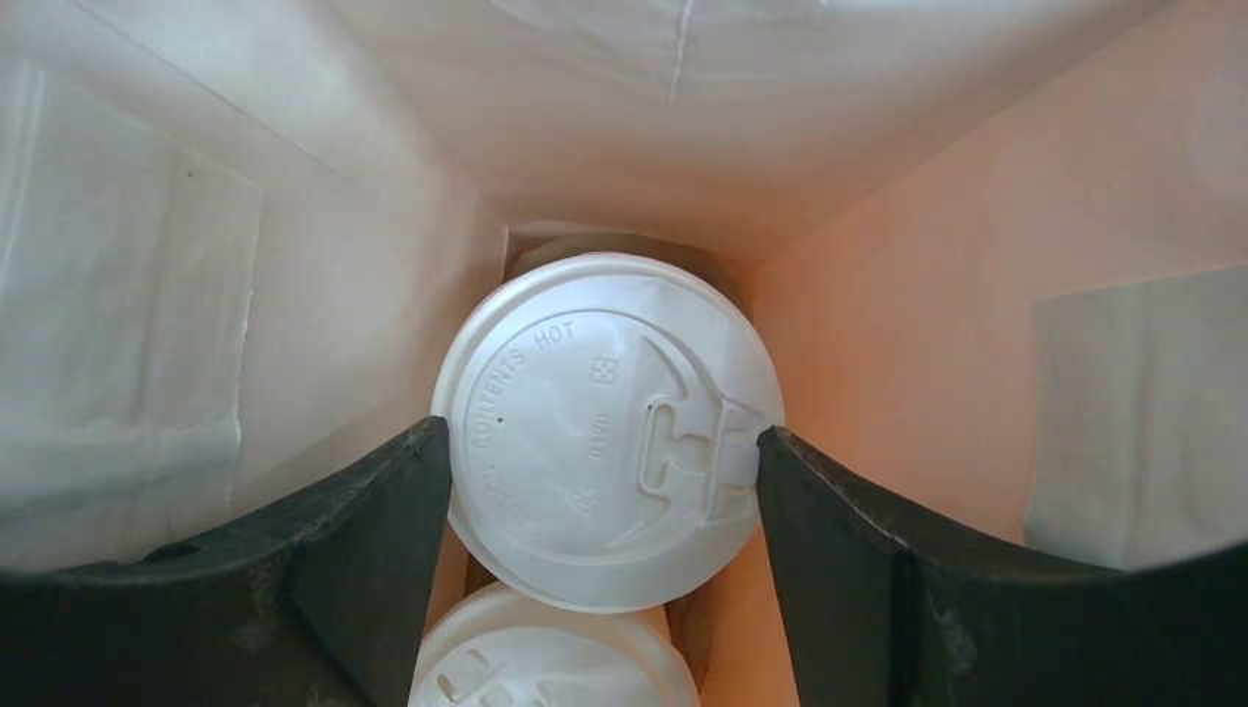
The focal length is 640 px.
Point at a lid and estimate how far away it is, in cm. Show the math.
Pixel: (608, 391)
Edges: (559, 606), (645, 258)
Size in the image = sqrt((645 - 559)**2 + (606 - 258)**2) = 358 px
Real size ~ 8.4 cm
Depth = focal length * real size / size in the image = 640 * 8.4 / 358 = 15.0 cm
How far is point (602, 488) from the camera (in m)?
0.15
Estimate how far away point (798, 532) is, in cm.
11.5
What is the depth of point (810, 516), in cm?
10.8
